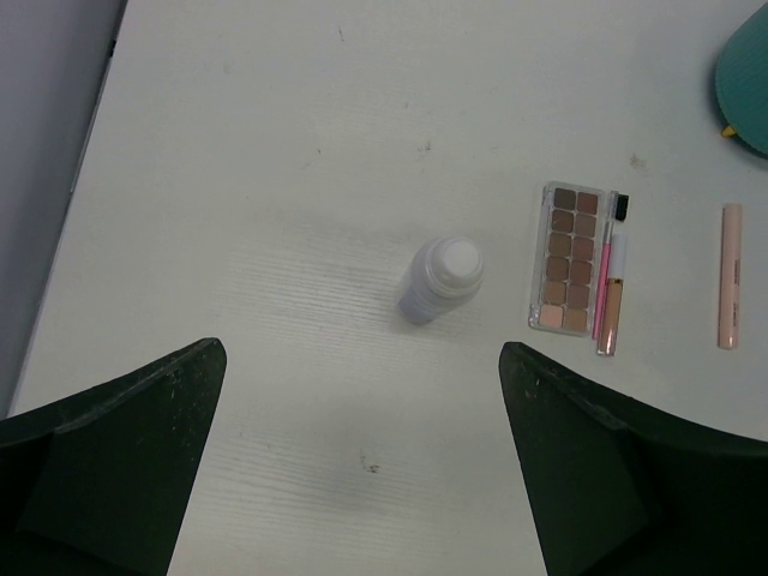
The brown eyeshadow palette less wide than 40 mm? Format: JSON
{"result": false}

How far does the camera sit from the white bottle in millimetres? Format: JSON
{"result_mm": 244}

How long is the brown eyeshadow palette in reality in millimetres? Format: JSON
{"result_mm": 131}

